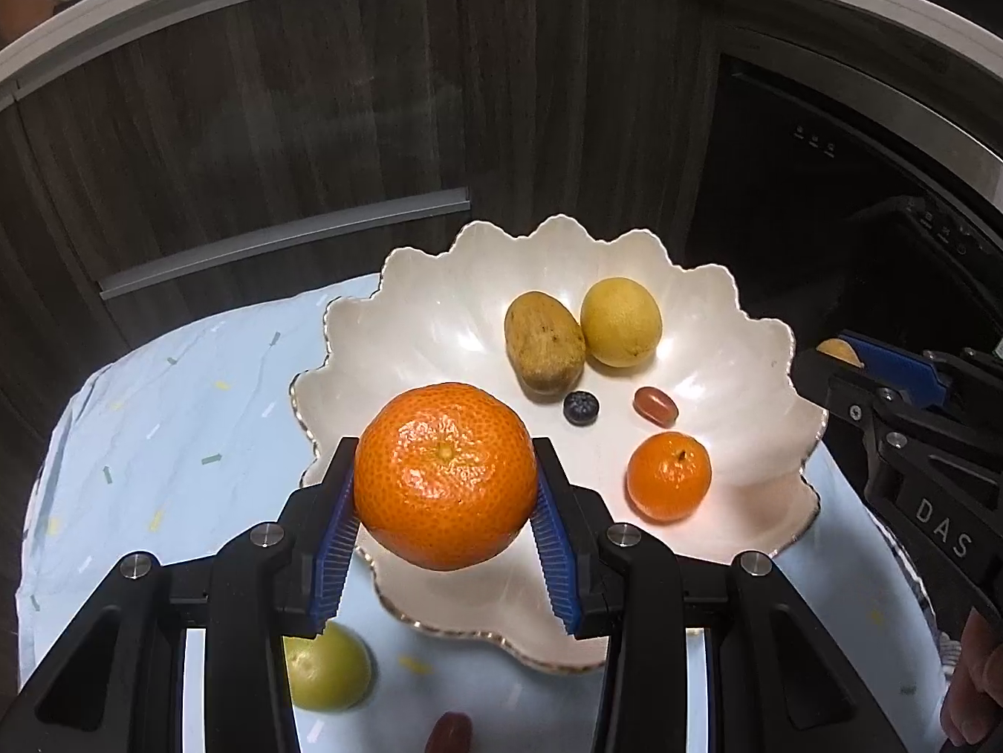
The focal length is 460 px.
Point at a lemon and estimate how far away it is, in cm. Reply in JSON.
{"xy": [620, 315], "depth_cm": 26.3}
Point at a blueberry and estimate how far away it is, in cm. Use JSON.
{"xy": [579, 406], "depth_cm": 25.9}
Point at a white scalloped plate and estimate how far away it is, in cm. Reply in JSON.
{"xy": [431, 325], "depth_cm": 30.5}
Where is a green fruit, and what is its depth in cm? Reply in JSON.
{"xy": [328, 667], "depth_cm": 14.6}
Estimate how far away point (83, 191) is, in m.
0.448
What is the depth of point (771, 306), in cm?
56.8
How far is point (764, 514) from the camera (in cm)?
17.0
